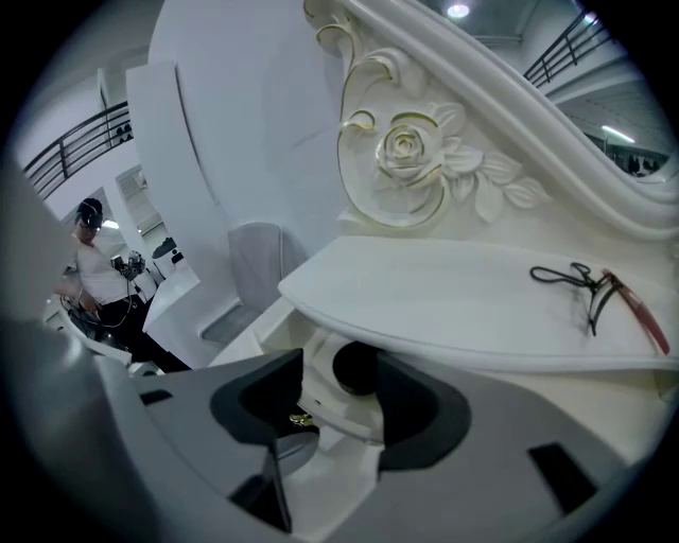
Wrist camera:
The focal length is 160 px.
Input: depth from camera for the surface at <216, 267>
Measure in m.
Output: Around 0.635 metres.
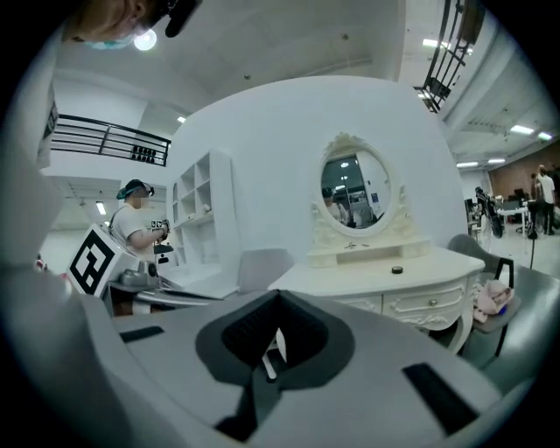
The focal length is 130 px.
Input: depth from camera for the surface at <238, 191>
Measure in m.
Output: Around 1.223 metres.
